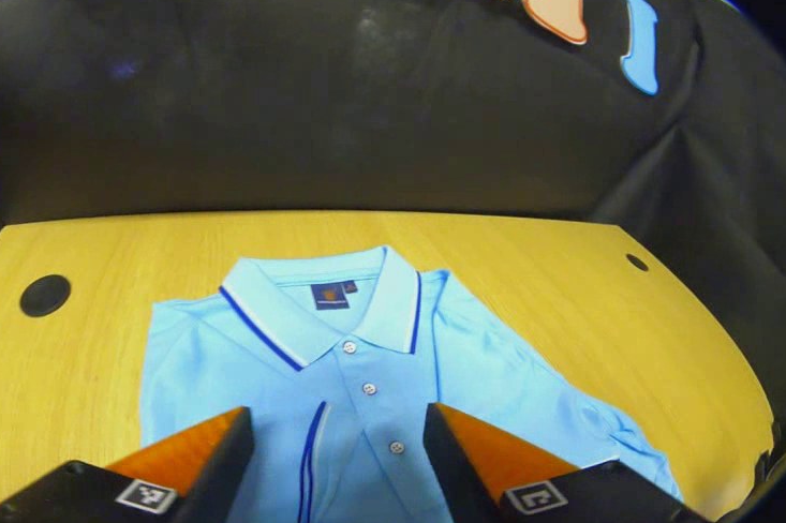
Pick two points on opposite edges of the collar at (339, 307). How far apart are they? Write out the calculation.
Physical size ≈ 12.2 cm
Endpoints: (242, 316), (419, 300)
Size in pixels = sqrt((419 - 242)^2 + (316 - 300)^2) = 178 px
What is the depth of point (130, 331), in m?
0.187
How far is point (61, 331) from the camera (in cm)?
17.1
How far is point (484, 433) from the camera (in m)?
0.113
